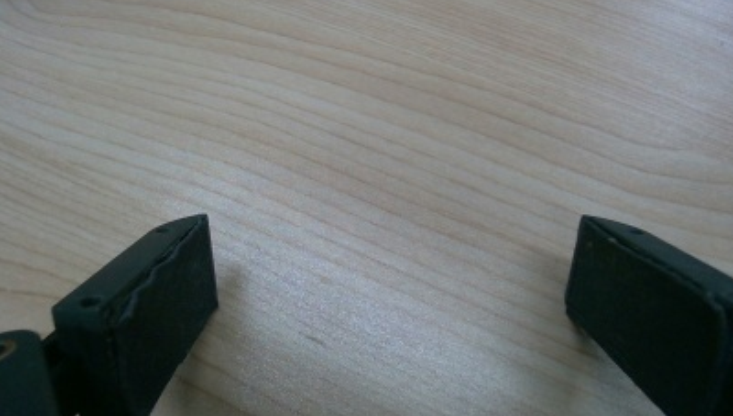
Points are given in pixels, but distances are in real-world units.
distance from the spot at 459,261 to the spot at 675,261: 0.046 m.
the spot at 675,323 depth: 0.063 m.
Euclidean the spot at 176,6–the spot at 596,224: 0.157 m.
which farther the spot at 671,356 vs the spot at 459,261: The spot at 459,261.
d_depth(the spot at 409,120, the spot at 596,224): 0.045 m.
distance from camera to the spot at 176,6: 0.148 m.
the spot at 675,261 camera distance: 0.066 m.
